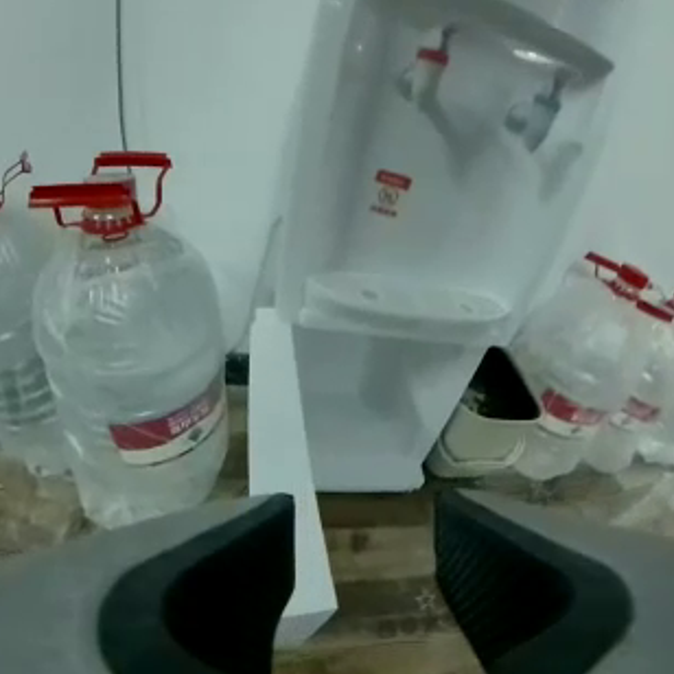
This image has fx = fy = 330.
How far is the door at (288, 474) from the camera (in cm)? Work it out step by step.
True size ≈ 4.5 cm
Edges: (247, 482), (312, 470)
Size in pixels = √((312 - 247)² + (482 - 470)²) = 66 px
Depth = focal length × true size / size in pixels = 330 × 4.5 / 66 = 22.5 cm
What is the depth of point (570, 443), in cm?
66.0
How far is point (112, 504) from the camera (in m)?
0.44
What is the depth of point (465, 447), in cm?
60.4
